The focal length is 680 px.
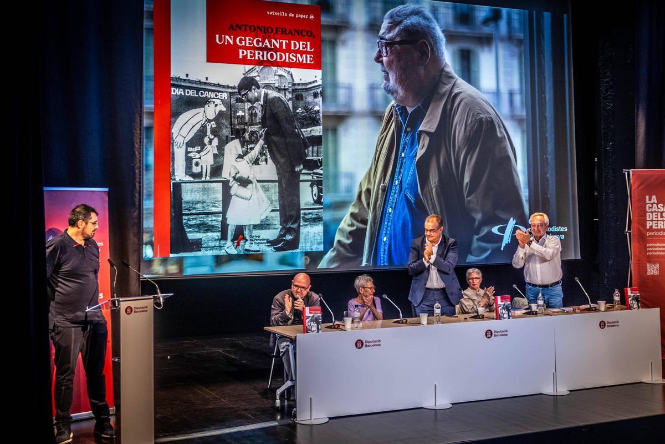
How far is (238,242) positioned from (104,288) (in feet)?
5.30

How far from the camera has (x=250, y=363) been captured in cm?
620

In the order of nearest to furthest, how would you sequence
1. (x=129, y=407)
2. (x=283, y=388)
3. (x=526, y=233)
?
(x=129, y=407) < (x=283, y=388) < (x=526, y=233)

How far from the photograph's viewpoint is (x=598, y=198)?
7.60m

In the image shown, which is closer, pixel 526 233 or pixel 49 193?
pixel 49 193

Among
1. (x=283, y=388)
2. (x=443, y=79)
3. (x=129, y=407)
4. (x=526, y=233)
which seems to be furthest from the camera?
(x=443, y=79)

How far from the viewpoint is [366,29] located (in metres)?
6.74

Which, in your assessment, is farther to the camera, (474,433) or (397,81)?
(397,81)

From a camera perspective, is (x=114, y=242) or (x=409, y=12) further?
(x=409, y=12)

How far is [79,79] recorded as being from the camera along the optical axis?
5207 millimetres

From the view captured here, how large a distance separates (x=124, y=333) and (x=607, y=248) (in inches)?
210

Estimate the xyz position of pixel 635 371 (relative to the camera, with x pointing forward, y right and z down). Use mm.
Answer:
(5422, 2405, 1182)

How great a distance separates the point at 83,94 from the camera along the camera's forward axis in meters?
5.19

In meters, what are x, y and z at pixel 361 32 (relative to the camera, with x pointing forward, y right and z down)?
(6.72, 0.28, -1.86)

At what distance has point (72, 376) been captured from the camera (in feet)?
14.0

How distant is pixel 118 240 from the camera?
525cm

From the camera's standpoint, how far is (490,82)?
7242mm

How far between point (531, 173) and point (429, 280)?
2565mm

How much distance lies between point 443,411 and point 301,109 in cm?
314

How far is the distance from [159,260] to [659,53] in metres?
5.36

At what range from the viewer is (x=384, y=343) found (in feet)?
15.2

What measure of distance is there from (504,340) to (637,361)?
126 centimetres

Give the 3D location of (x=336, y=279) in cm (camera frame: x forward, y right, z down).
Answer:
(694, 4, 58)
